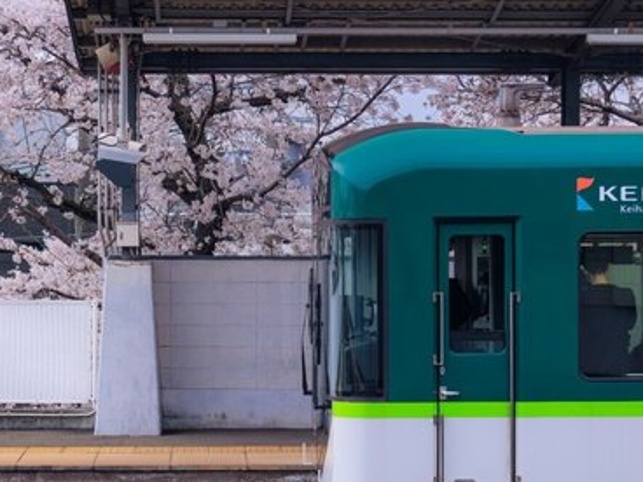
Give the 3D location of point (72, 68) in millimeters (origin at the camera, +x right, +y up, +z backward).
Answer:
(-3300, 2289, -17476)

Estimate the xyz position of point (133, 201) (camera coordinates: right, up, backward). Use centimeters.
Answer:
(-186, 39, -1307)

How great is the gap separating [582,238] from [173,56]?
678cm

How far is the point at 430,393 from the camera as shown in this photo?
7566mm

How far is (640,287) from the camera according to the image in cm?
778

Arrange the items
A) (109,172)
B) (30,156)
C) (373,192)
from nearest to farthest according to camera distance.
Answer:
1. (373,192)
2. (109,172)
3. (30,156)

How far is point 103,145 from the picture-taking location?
491 inches

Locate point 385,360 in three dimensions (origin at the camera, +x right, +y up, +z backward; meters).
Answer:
(0.36, -0.68, -7.54)

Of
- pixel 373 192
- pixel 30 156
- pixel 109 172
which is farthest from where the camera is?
pixel 30 156

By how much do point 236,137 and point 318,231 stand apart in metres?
9.81

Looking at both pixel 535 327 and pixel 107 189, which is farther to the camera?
pixel 107 189

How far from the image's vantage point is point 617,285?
7789 millimetres

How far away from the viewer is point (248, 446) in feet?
40.3

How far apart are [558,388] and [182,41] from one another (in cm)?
575

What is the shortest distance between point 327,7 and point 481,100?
19.6ft

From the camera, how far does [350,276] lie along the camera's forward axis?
778cm

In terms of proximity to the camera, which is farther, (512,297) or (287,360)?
(287,360)

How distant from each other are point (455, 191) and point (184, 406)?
6461mm

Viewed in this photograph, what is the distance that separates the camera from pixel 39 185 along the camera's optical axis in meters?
17.1

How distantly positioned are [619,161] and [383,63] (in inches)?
239

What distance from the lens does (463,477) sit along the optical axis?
25.0 feet

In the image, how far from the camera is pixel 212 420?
44.4 ft

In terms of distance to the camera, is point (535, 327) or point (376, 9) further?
point (376, 9)
